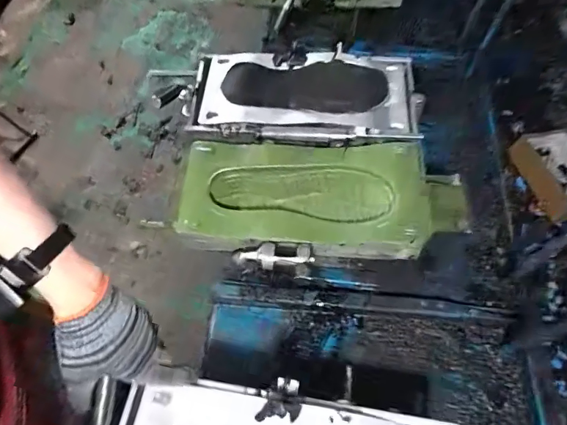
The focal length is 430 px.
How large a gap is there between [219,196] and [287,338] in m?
0.263

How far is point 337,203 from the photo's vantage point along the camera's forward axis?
2.260ft

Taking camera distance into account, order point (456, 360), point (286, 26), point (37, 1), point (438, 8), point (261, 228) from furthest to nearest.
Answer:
point (37, 1)
point (286, 26)
point (438, 8)
point (456, 360)
point (261, 228)

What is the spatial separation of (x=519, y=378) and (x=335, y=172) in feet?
1.405

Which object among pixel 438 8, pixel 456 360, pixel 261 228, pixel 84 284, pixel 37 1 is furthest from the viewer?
pixel 37 1

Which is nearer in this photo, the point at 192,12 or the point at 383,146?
the point at 383,146

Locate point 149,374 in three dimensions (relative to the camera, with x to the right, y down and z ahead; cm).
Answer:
(-15.8, 19.0, 50.5)

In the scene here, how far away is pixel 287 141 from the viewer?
2.368 feet

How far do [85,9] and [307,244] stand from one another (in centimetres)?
230.5

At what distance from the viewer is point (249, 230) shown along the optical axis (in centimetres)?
64.4

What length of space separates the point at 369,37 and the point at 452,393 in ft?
2.650

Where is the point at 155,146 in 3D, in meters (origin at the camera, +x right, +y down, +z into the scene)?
(-0.547, -0.283, 1.802)

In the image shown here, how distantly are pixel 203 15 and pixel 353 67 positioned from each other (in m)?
1.857

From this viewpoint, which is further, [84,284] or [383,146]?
[383,146]

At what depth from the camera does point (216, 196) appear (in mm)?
697

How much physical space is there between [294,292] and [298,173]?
0.659ft

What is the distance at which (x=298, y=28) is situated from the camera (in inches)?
45.01

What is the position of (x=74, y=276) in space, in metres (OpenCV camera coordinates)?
(-0.221, 0.068, 0.448)

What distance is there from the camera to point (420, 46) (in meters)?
1.059

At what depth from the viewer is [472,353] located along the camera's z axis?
0.719 metres

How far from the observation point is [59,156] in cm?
190.5

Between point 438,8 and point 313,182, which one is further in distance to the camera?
point 438,8

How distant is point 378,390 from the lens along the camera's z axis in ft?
2.304
